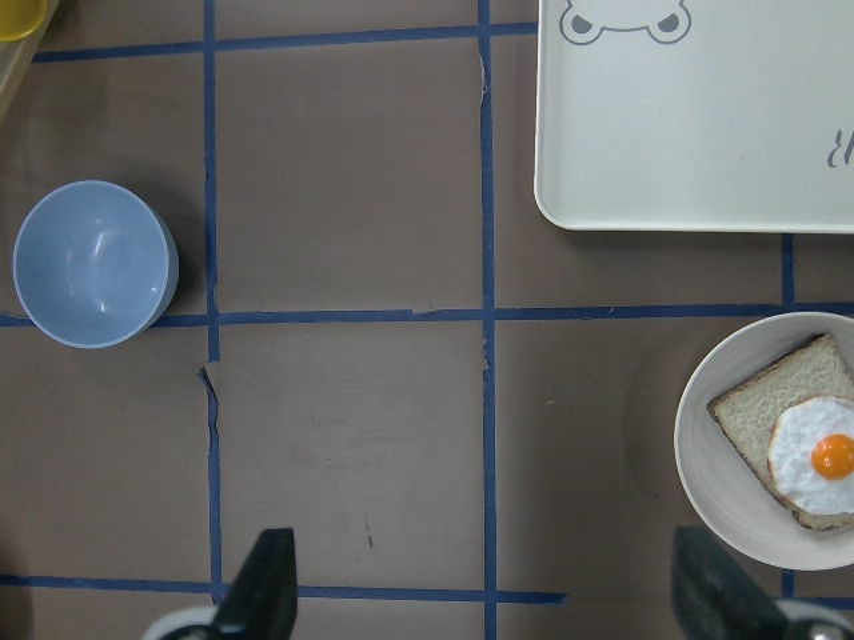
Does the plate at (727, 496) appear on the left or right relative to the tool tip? right
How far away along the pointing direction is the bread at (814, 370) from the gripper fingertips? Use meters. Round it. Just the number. 0.32
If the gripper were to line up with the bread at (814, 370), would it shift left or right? right
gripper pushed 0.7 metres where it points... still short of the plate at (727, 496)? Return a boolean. False
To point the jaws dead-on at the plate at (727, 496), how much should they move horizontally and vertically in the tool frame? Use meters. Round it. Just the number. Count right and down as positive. [0.23, 0.12]
